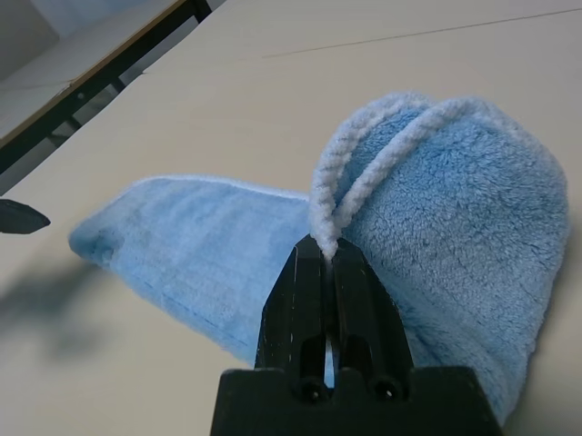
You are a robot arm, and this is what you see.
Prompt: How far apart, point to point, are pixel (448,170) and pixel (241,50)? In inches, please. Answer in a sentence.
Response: The segment joining pixel (448,170) and pixel (241,50) has a length of 20.9 inches.

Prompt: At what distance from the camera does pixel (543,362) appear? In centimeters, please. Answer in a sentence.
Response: The depth of pixel (543,362) is 14.5 centimeters.

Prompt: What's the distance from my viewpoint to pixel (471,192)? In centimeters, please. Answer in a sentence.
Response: From where the picture was taken, pixel (471,192) is about 12.6 centimeters away.

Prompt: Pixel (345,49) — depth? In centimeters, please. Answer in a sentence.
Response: From where the picture was taken, pixel (345,49) is about 42.4 centimeters away.

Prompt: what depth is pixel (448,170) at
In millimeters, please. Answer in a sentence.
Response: From where the picture was taken, pixel (448,170) is about 126 millimeters away.

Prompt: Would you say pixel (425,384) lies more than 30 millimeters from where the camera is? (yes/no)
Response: yes

